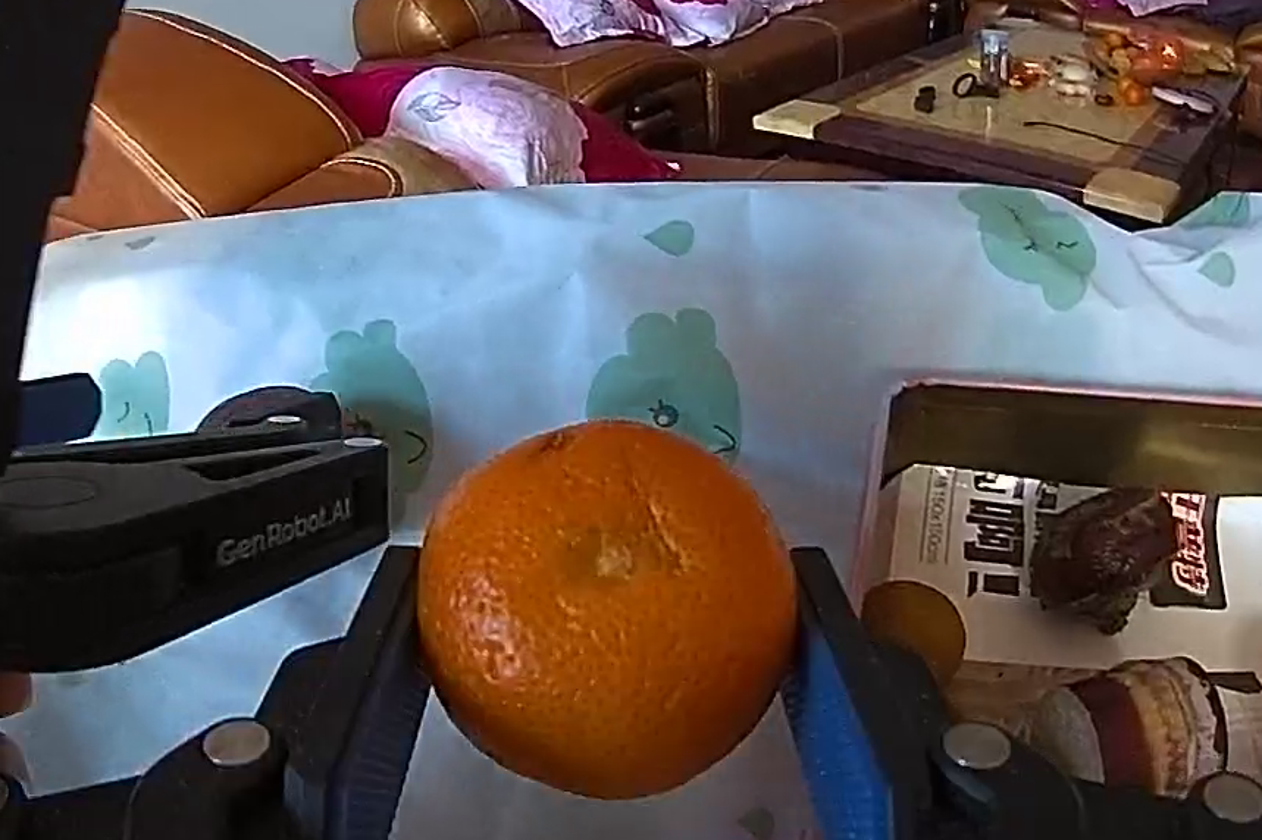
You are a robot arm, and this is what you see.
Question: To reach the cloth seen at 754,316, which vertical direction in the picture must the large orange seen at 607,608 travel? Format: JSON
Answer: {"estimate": "up"}

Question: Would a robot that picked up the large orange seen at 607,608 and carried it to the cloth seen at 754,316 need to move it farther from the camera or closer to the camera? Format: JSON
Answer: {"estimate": "farther"}

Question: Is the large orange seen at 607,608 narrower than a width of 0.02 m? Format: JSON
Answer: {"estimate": false}

